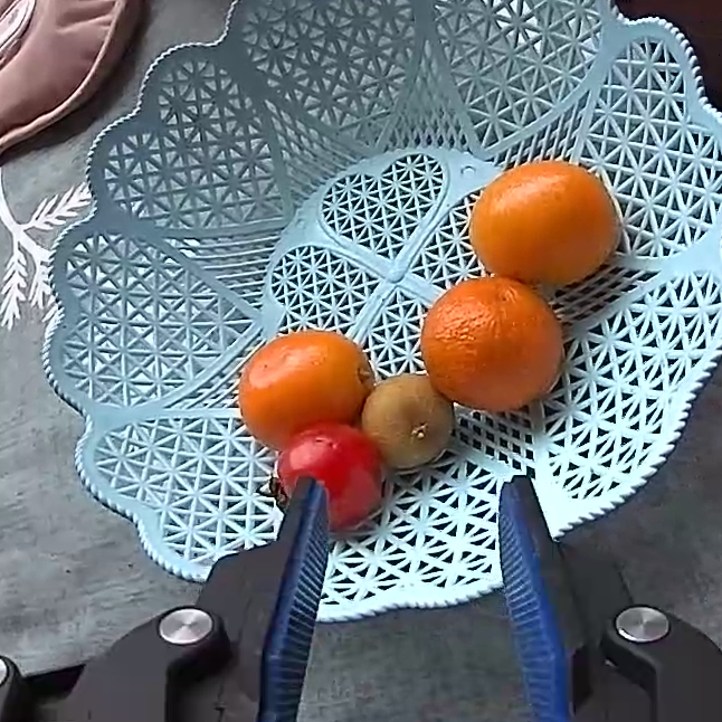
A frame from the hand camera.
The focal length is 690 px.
Prompt: Pick up or down. In the frame, which way is the light blue lattice basket at (300, 165) from the red tomato at (336, 453)?
A) up
B) down
Response: A

Prompt: To land on the small kiwi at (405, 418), should the light blue lattice basket at (300, 165) move up or down on screen?
A) up
B) down
Response: B

Prompt: Is the small kiwi less than 2 in wide?
A) No
B) Yes
Response: B

